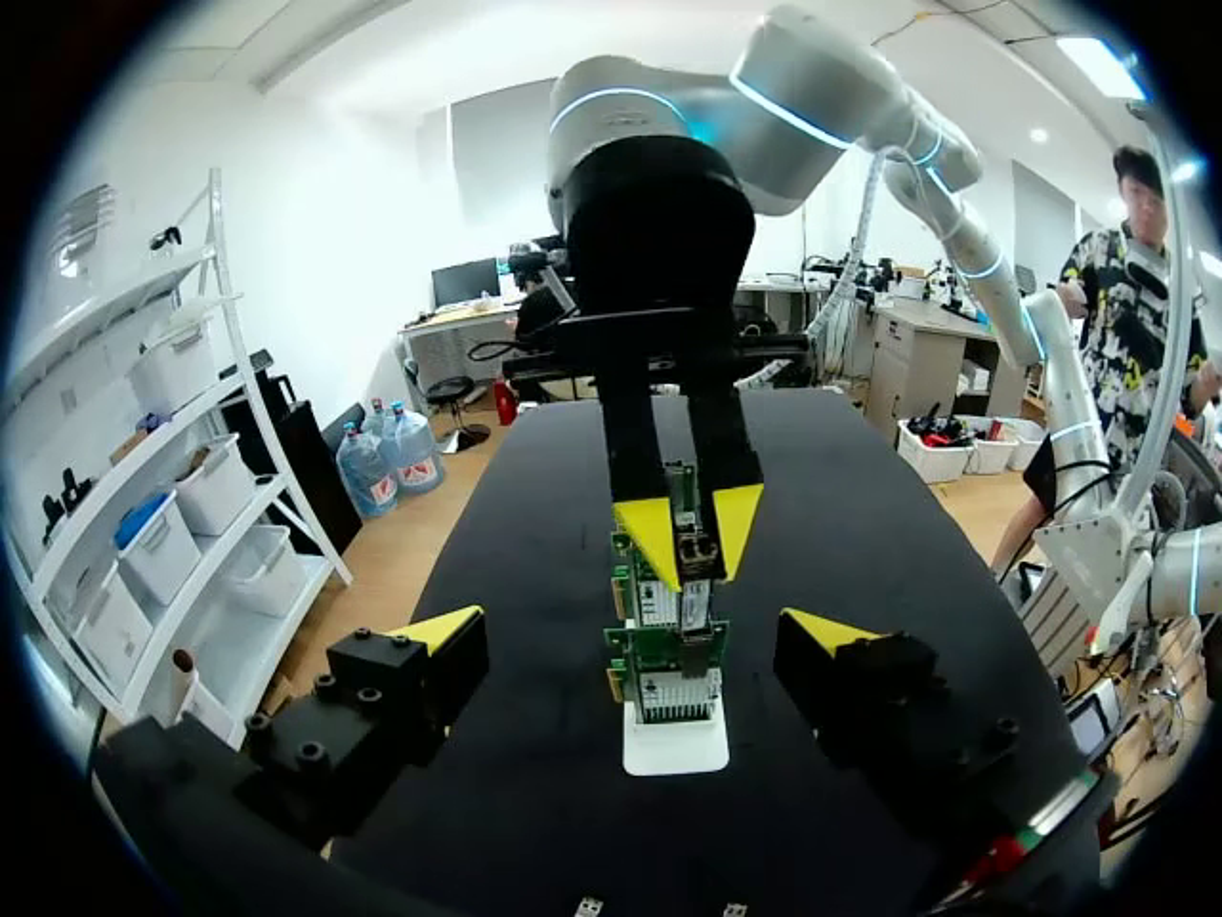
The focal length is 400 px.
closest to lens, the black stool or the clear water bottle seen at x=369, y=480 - the clear water bottle
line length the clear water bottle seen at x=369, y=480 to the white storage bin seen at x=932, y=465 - 277.7cm
